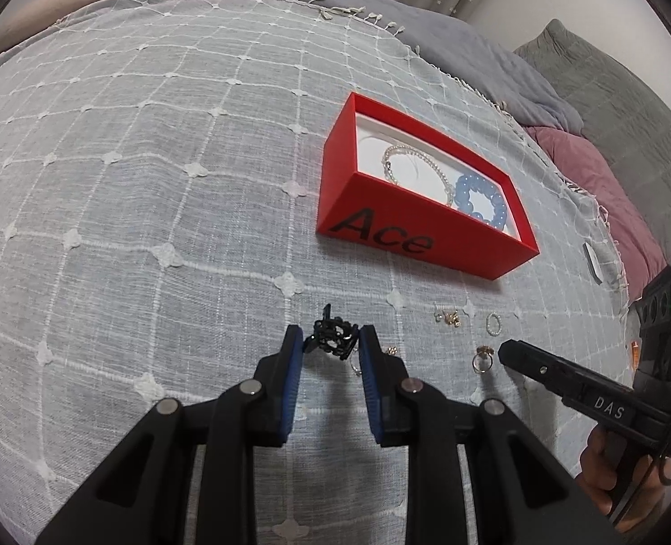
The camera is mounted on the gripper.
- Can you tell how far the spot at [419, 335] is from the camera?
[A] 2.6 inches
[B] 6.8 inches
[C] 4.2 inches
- [B]
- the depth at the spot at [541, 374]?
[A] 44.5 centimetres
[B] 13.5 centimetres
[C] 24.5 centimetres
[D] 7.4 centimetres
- [B]
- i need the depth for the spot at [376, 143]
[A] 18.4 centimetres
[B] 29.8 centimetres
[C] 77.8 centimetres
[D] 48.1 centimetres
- [A]
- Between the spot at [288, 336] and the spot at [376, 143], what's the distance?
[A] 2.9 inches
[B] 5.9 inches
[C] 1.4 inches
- [B]
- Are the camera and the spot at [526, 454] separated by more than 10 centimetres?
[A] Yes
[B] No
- [B]
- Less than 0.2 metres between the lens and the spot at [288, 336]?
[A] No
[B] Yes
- [B]
